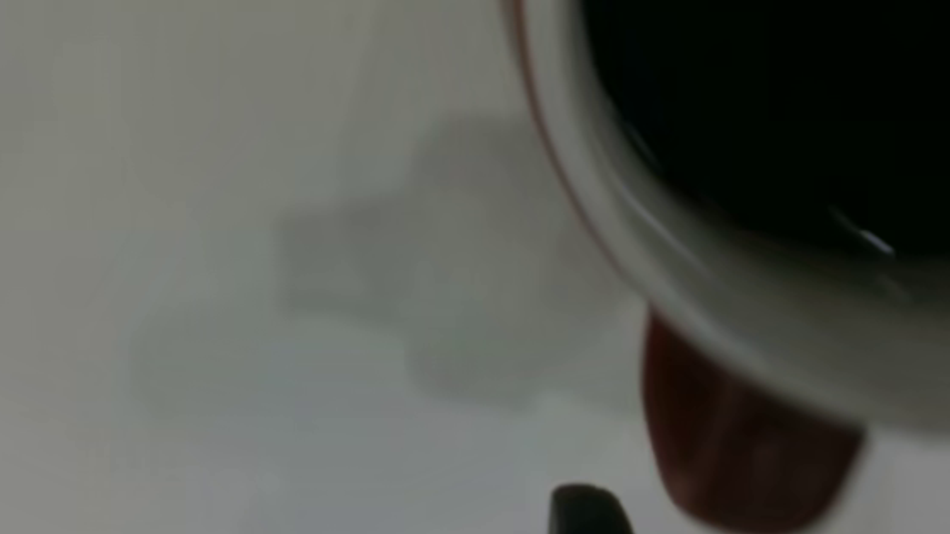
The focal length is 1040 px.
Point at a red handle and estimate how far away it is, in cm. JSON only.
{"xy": [737, 449], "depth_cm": 21.7}
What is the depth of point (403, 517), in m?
0.24
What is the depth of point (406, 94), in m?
0.20
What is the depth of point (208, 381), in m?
0.23
